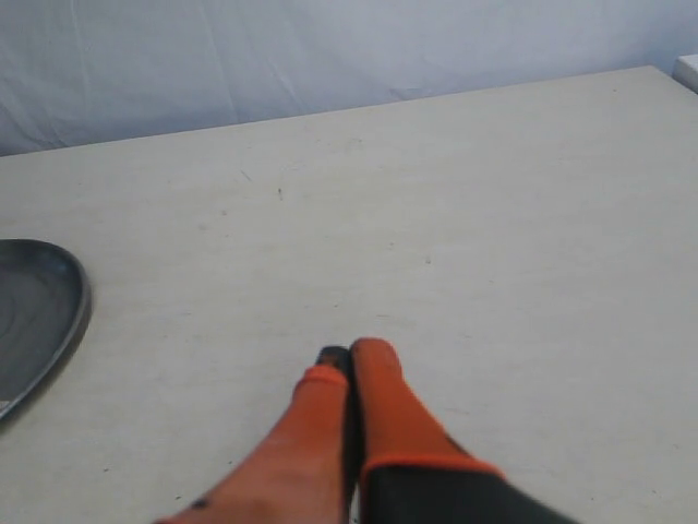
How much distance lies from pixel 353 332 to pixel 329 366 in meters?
0.262

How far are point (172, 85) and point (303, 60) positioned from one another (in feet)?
0.546

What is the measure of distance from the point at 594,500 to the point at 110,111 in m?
0.669

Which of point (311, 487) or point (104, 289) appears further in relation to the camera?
point (104, 289)

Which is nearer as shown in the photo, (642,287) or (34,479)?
(34,479)

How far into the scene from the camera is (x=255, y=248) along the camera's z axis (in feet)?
1.495

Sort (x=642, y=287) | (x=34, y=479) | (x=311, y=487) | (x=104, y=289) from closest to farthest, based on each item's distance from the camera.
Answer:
(x=311, y=487) → (x=34, y=479) → (x=642, y=287) → (x=104, y=289)

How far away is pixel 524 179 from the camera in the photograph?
48.3cm

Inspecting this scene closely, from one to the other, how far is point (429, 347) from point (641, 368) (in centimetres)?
12.1

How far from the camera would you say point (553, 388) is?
1.010 feet

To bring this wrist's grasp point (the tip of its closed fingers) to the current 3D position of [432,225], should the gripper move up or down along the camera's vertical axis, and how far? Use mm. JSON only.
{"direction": "up", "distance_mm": 46}

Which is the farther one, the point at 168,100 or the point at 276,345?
the point at 168,100

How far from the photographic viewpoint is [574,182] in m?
0.470

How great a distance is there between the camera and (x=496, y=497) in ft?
0.206

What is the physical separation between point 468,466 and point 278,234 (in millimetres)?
406

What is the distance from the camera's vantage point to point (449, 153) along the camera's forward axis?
21.32 inches

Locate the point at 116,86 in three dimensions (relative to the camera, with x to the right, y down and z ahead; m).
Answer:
(-0.286, -0.190, 0.671)

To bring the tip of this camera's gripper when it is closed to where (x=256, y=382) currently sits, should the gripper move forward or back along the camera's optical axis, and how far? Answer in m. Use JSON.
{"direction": "forward", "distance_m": 0.220}

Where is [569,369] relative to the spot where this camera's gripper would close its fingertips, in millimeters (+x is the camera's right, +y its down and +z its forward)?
(129, 42, 196)

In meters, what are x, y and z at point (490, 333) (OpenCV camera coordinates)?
(0.092, 0.060, 0.346)

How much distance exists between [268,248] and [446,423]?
21.7 cm

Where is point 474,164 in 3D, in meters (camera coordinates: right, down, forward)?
(0.123, -0.073, 0.517)

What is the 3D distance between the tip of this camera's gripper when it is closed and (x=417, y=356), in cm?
22.7

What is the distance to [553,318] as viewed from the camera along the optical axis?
34.9 centimetres

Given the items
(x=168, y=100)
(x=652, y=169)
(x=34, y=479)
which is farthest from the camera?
(x=168, y=100)

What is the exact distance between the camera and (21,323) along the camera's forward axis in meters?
0.416

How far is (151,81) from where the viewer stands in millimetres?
668
